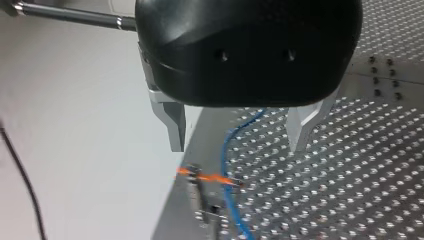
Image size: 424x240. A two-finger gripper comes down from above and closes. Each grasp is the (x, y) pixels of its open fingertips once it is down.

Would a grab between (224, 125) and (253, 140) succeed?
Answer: Yes

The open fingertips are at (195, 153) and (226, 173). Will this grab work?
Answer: No

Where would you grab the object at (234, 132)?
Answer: [[227, 129], [246, 138]]

